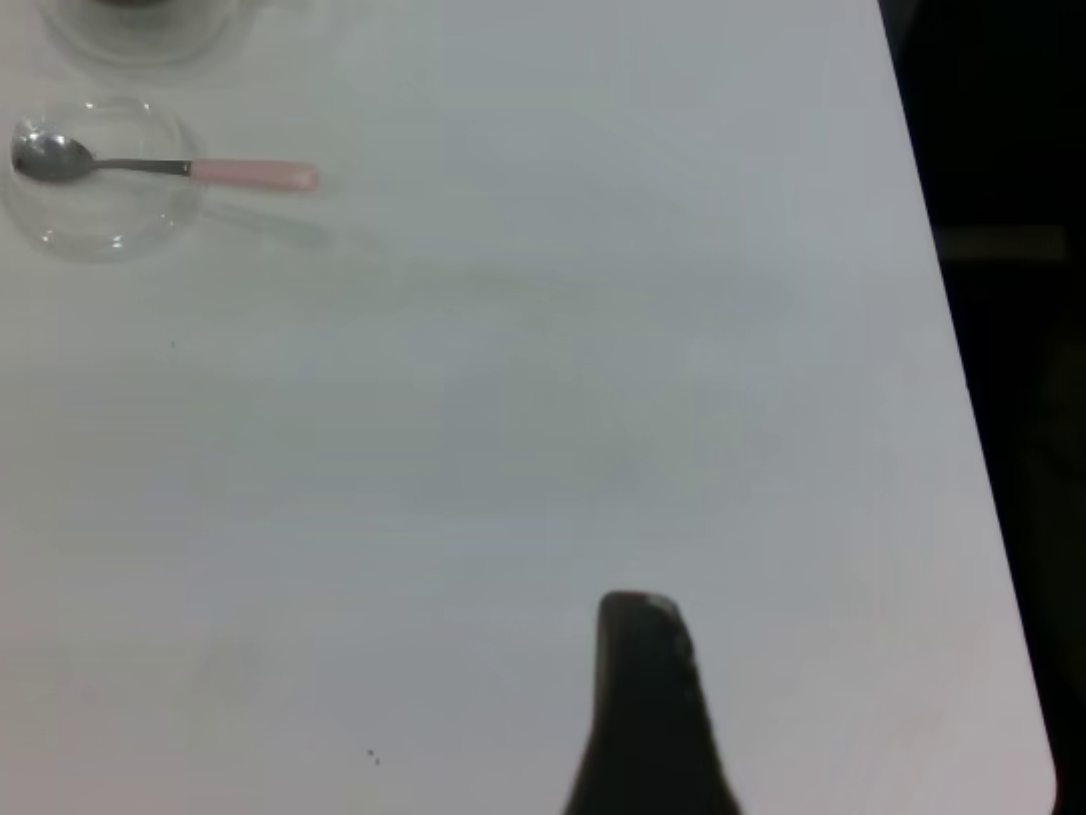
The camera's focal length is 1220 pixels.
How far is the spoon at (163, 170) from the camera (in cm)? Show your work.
Actual span ≈ 13.4 cm
Opposite edges: (13, 152), (312, 189)
Span in the image = sqrt((312 - 13)^2 + (189 - 152)^2) = 301 px
Depth = focal length * actual span / span in the image = 1220 * 13.4 / 301 = 54.3 cm
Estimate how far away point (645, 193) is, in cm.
56.2
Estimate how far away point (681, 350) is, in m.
0.524
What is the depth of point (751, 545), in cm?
48.4
